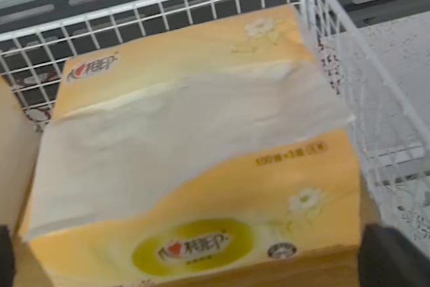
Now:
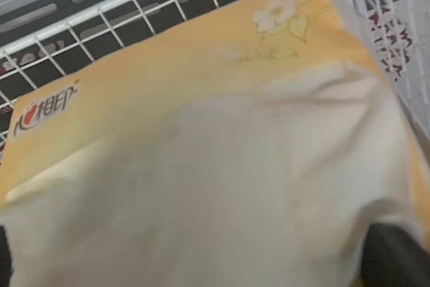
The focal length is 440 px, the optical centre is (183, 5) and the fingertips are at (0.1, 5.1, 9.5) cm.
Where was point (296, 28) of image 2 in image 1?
[272, 37]
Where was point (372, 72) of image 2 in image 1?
[319, 70]
